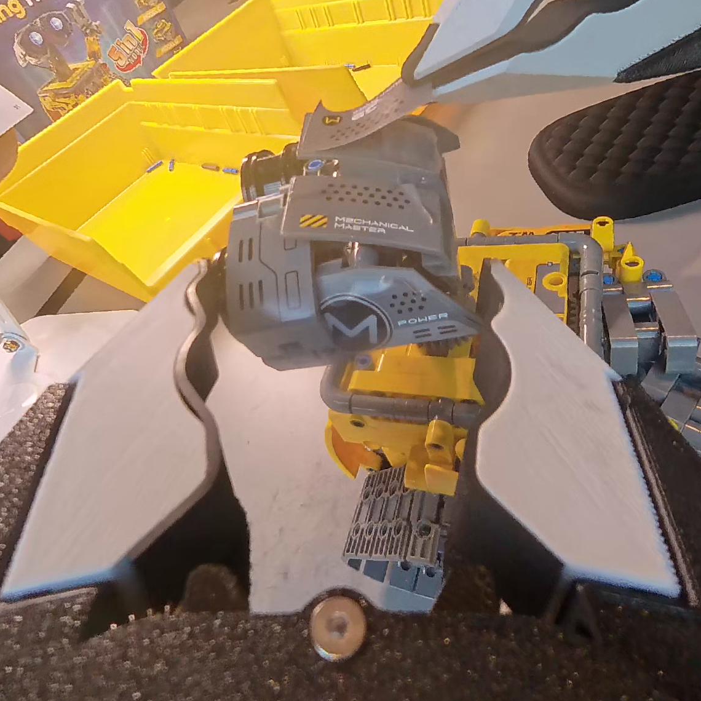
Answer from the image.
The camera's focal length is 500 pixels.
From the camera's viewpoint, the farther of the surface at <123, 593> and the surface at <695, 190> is the surface at <695, 190>.
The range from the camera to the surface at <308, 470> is 29.9 cm.
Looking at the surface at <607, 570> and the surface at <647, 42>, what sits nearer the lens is the surface at <607, 570>.
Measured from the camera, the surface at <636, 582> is 6.3 cm away.
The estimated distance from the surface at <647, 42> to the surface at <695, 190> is 22.8 cm.
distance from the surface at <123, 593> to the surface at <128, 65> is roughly 73.5 cm
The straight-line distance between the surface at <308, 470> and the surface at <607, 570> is 24.5 cm.
